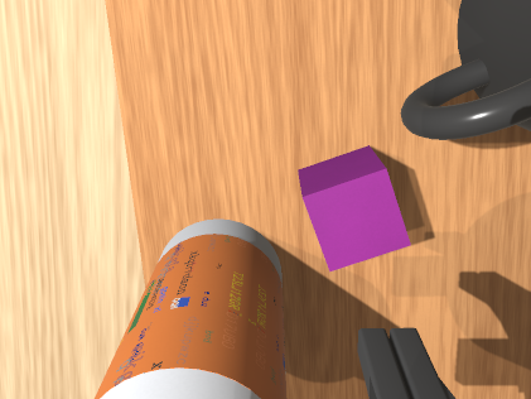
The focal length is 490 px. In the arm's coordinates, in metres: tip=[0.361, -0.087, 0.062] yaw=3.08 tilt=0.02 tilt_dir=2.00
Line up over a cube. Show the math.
Cube: pixel (352, 207)
Where the gripper would land: (346, 226)
Gap right in the image ≈ 0.002 m
Gap up in the image ≈ 0.007 m
Image right, in the arm's axes = (cos(yaw), sin(yaw)) = (cos(3.08), sin(3.08)) = (-0.998, 0.062)
Image up, in the arm's axes = (-sin(yaw), cos(yaw)) = (-0.062, -0.998)
Move = gap right * image right + gap up * image up = 0.002 * (-0.998, 0.062) + 0.007 * (-0.062, -0.998) = (-0.002, -0.007) m
Target = tip + move = (0.361, -0.087) + (-0.002, -0.007) = (0.359, -0.094) m
Distance to move = sqrt((-0.002)^2 + (-0.007)^2) = 0.007 m
Lined up before moving (within 0.02 m)? 0.007 < 0.02, so yes
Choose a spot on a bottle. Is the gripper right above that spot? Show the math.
Bottle: pixel (201, 345)
Where the gripper would land: (346, 226)
Gap right in the image ≈ -0.046 m
Gap up in the image ≈ -0.011 m
Image right, in the arm's axes = (cos(yaw), sin(yaw)) = (cos(3.08), sin(3.08)) = (-0.998, 0.062)
Image up, in the arm's axes = (-sin(yaw), cos(yaw)) = (-0.062, -0.998)
Move = gap right * image right + gap up * image up = -0.046 * (-0.998, 0.062) + (-0.011) * (-0.062, -0.998) = (0.047, 0.008) m
Target = tip + move = (0.361, -0.087) + (0.047, 0.008) = (0.408, -0.079) m
Distance to move = sqrt(0.047^2 + 0.008^2) = 0.048 m
Lined up (within 0.02 m)? 0.048 >= 0.02, so no
